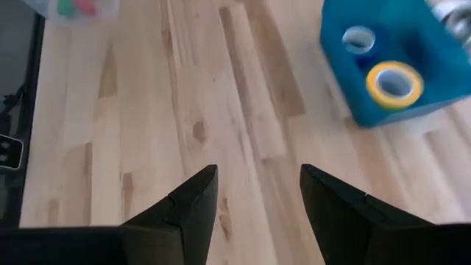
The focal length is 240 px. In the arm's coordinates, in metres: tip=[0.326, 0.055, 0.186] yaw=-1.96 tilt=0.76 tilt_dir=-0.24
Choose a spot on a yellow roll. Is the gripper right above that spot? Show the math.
Yellow roll: at (394, 81)
Spot straight below the gripper: (271, 211)
Gap right in the picture ≈ 0.160 m
Gap up in the picture ≈ 0.151 m
Picture right, in the arm's axes = (cos(yaw), sin(yaw)) = (cos(-1.96), sin(-1.96)) = (-0.379, -0.925)
Picture up, in the arm's axes = (-sin(yaw), cos(yaw)) = (0.925, -0.379)
Move = gap right × picture right + gap up × picture up = 0.160 × (-0.379, -0.925) + 0.151 × (0.925, -0.379) = (0.079, -0.205) m
New position = tip + move = (0.326, 0.055) + (0.079, -0.205) = (0.405, -0.150) m
Distance to move = √(0.079² + (-0.205)²) = 0.220 m
Lined up (within 0.02 m)? 0.220 ≥ 0.02, so no
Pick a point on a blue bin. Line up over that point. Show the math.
Blue bin: at (417, 43)
Spot straight below the gripper: (271, 211)
Gap right in the picture ≈ 0.215 m
Gap up in the picture ≈ 0.222 m
Picture right, in the arm's axes = (cos(yaw), sin(yaw)) = (cos(-1.96), sin(-1.96)) = (-0.379, -0.925)
Picture up, in the arm's axes = (-sin(yaw), cos(yaw)) = (0.925, -0.379)
Move = gap right × picture right + gap up × picture up = 0.215 × (-0.379, -0.925) + 0.222 × (0.925, -0.379) = (0.124, -0.283) m
New position = tip + move = (0.326, 0.055) + (0.124, -0.283) = (0.450, -0.228) m
Distance to move = √(0.124² + (-0.283)²) = 0.309 m
Already lined up (within 0.02 m)? 0.309 ≥ 0.02, so no
